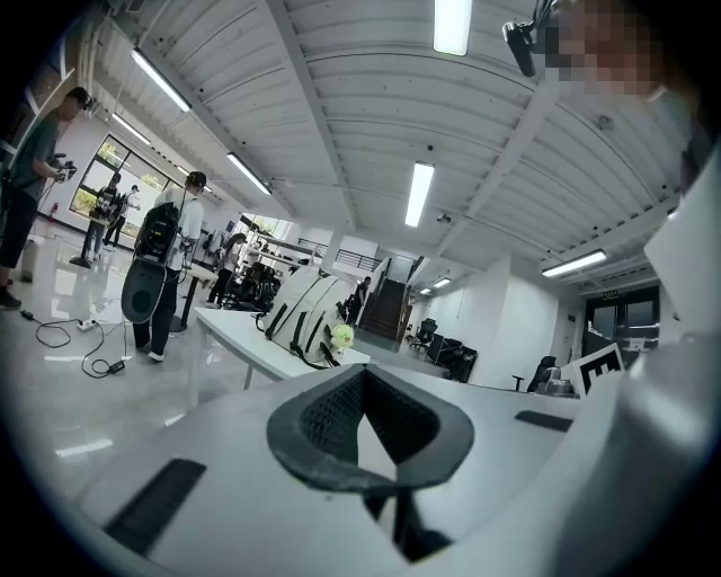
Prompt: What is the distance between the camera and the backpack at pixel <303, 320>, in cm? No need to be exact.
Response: That's 68 cm.

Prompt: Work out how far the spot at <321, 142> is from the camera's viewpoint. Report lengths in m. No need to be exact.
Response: The camera is 1.71 m from the spot at <321, 142>.

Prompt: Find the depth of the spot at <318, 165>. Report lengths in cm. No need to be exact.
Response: The depth is 240 cm.

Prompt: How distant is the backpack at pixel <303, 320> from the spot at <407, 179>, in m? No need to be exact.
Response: Roughly 2.38 m in a straight line.

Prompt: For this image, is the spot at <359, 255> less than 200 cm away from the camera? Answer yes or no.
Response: No.

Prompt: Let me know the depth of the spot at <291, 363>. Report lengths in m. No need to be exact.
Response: Estimated at 0.56 m.

